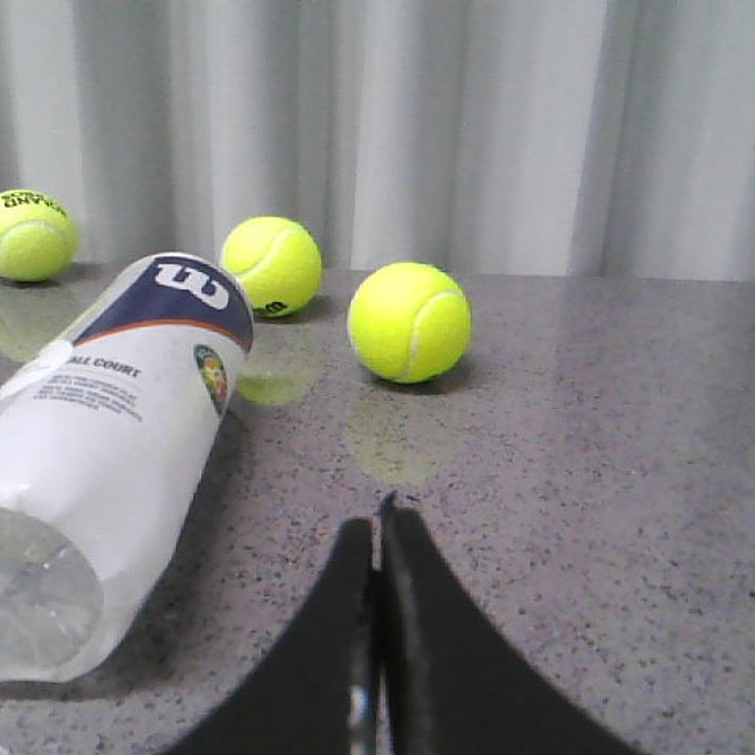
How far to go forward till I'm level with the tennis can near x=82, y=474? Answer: ~3.3 inches.
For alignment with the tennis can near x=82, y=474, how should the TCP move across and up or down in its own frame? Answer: Left by 3.1 inches, then down by 1.2 inches.
